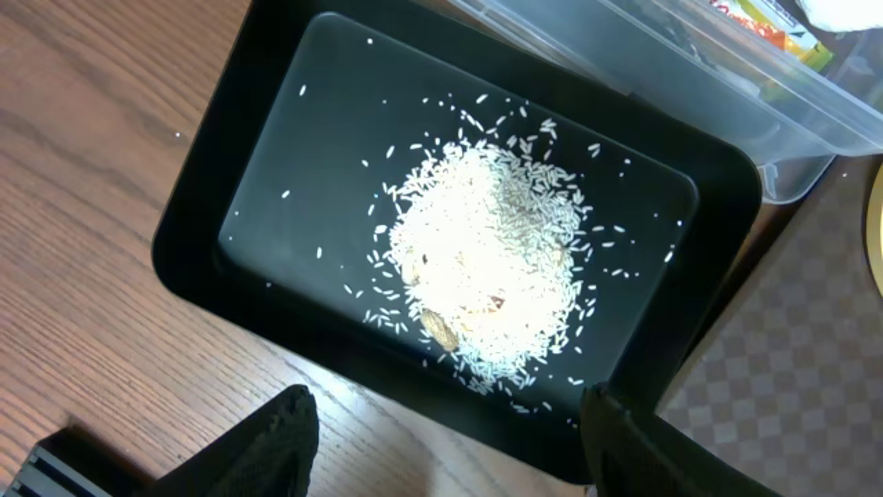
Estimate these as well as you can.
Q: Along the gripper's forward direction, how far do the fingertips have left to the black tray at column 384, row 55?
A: The approach-axis offset between the TCP and the black tray at column 384, row 55 is 210 millimeters.
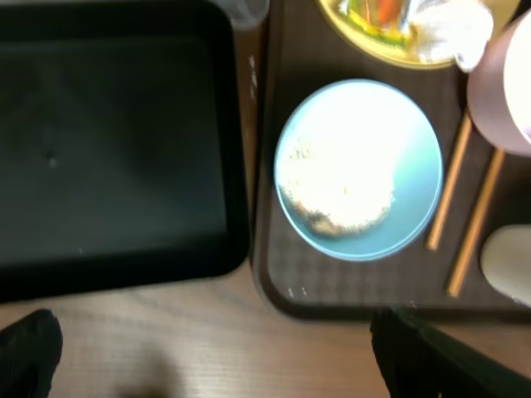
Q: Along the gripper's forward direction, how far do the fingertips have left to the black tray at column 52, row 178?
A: The approach-axis offset between the TCP and the black tray at column 52, row 178 is 170 millimeters.
